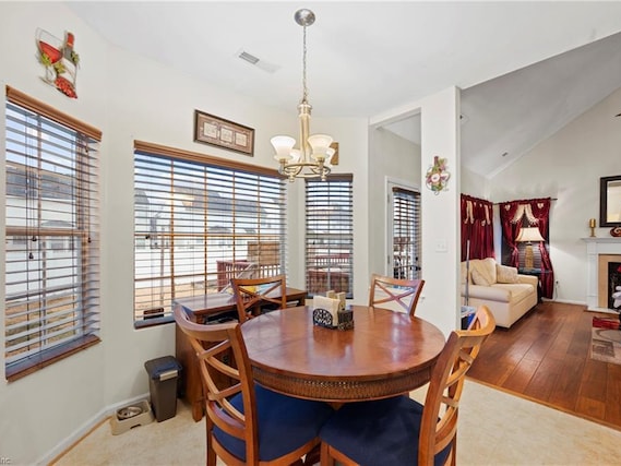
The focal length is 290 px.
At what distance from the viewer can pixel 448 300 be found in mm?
2726

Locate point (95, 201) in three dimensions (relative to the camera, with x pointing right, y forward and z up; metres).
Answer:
(-1.51, 2.08, 0.22)

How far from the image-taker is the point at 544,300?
5554 millimetres

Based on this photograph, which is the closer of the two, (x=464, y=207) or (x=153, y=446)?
(x=153, y=446)

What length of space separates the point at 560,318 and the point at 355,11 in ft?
17.5

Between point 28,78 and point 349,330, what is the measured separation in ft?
7.28

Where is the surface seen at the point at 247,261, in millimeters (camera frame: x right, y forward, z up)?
(-650, 3007, -294)

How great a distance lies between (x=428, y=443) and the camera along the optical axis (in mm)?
944

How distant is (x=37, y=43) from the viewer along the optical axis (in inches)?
65.5

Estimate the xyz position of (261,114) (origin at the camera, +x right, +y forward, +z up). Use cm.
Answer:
(-51, 306, 126)

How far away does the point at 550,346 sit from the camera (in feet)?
10.8

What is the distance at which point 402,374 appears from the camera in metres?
1.06

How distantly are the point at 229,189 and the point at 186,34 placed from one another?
1.26m

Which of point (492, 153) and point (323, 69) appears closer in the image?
point (323, 69)

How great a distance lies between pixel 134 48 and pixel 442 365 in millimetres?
2835

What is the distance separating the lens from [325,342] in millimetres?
1385

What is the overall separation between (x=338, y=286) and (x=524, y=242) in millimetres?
4911

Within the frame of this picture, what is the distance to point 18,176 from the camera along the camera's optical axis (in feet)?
5.25

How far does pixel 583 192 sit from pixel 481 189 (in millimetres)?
1674

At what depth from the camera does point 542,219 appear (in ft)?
18.2

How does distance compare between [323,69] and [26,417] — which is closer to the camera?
[26,417]

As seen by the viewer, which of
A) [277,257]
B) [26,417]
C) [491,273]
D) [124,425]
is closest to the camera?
[26,417]

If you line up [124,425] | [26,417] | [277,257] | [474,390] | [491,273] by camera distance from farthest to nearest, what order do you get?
[491,273], [277,257], [474,390], [124,425], [26,417]
